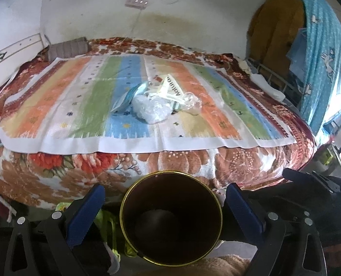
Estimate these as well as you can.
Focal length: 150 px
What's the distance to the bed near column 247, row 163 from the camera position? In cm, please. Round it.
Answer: About 44cm.
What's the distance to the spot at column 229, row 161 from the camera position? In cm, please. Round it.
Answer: About 43cm.
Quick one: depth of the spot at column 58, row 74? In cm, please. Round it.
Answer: About 60cm.
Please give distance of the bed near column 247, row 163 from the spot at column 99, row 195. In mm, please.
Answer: About 469mm.
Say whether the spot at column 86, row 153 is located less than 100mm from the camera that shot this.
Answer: No.
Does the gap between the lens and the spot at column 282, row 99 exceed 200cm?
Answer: No.
